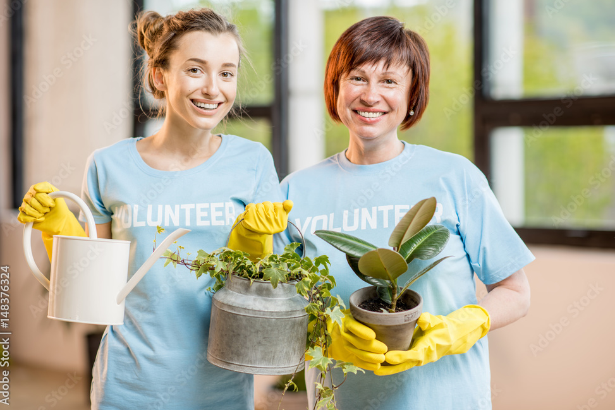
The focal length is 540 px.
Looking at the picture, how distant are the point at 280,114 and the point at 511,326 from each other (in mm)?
1507

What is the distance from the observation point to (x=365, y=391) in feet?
3.59

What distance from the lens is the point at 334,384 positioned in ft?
3.70

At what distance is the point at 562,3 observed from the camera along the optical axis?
7.45 ft

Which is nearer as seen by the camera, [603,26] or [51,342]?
[603,26]

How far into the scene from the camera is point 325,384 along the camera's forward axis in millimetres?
1149

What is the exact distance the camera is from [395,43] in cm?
110

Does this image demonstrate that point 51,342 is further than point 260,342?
Yes

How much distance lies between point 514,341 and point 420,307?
150 centimetres

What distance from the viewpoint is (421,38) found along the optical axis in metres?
1.15

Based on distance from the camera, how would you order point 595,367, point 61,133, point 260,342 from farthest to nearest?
point 61,133 → point 595,367 → point 260,342

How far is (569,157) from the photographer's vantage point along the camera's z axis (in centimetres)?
228

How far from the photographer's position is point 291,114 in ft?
9.40

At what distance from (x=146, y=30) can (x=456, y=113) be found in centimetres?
166

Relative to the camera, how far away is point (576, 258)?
7.02 ft

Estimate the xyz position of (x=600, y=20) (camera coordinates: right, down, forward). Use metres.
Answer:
(1.20, -0.76, 2.21)

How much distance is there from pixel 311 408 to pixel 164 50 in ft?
2.84

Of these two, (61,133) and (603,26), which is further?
(61,133)

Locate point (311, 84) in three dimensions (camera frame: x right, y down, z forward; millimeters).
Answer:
(20, -638, 2838)

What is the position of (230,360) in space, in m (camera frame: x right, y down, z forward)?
(-0.13, 0.26, 0.91)

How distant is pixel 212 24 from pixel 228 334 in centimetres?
63

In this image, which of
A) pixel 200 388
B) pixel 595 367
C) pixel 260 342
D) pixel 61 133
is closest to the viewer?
pixel 260 342

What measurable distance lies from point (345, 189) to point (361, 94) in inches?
7.9
